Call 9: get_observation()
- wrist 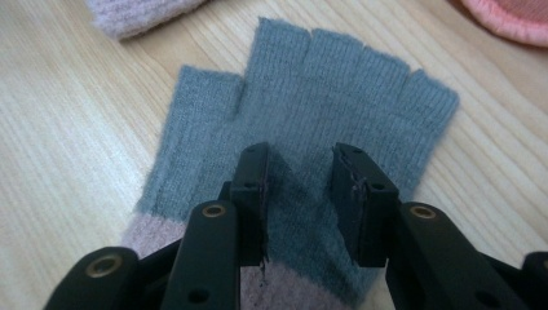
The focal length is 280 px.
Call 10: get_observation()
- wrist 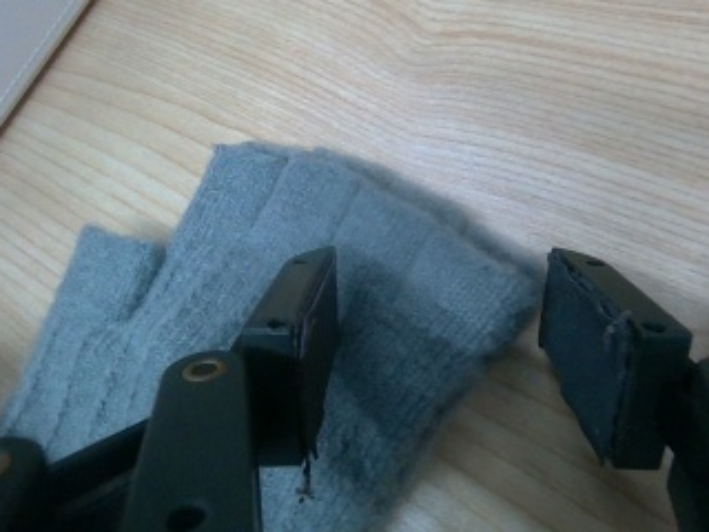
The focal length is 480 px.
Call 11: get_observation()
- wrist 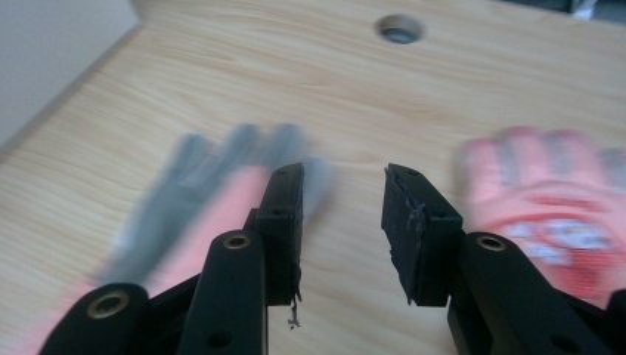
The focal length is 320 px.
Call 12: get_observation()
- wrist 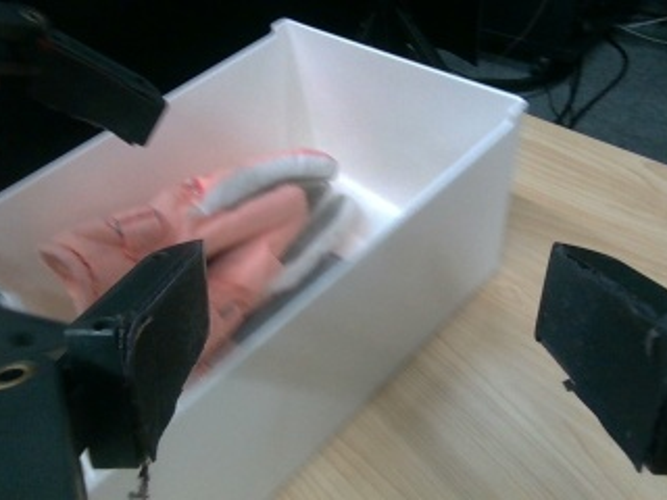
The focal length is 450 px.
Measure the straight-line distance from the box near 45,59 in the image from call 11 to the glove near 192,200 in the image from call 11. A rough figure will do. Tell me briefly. Straight line: 19cm.
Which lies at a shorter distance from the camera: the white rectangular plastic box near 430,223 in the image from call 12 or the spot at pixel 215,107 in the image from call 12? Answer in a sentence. It's the white rectangular plastic box near 430,223 in the image from call 12.
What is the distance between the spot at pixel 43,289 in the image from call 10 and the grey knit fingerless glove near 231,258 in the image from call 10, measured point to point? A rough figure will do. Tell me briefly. ~9cm
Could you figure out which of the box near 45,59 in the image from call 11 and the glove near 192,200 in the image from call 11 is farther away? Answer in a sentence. The box is the more distant one.
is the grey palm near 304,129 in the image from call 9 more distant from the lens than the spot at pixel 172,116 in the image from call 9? No.
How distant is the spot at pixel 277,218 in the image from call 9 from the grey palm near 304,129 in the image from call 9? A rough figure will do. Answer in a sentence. The distance is about 3cm.
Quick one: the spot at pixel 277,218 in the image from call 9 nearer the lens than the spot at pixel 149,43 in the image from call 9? Yes.
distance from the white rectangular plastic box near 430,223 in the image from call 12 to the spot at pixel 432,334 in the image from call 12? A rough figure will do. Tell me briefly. Around 12cm, point to point.
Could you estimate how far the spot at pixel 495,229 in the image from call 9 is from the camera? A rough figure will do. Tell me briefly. 11cm.
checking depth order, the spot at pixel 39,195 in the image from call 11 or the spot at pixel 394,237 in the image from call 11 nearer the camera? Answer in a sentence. The nearer one is the spot at pixel 394,237 in the image from call 11.
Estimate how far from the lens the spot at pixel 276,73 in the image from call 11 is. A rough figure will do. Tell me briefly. Looks like 31cm.
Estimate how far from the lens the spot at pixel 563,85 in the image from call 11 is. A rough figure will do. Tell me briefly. Around 29cm.
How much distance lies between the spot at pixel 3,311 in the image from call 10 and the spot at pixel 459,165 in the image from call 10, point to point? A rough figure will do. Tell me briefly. Approximately 16cm.
